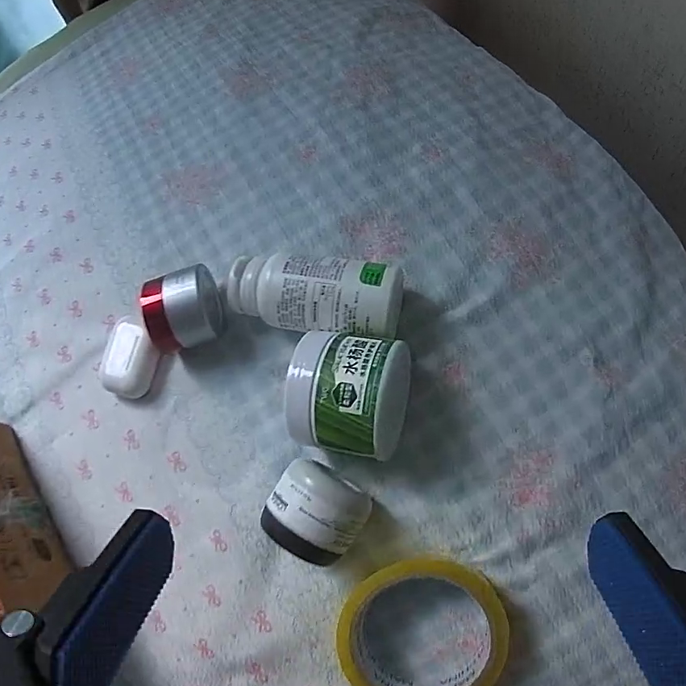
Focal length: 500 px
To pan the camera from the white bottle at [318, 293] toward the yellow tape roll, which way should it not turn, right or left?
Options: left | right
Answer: left
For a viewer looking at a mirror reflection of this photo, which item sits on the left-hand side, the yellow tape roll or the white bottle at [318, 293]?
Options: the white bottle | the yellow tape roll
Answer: the yellow tape roll
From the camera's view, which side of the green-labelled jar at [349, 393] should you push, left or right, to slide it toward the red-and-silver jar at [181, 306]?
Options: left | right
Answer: right
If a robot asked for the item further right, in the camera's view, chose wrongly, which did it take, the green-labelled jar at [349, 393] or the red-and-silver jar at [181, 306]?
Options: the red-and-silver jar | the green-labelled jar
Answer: the red-and-silver jar
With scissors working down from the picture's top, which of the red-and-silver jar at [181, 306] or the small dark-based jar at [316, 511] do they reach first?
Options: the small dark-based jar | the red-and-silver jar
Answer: the red-and-silver jar
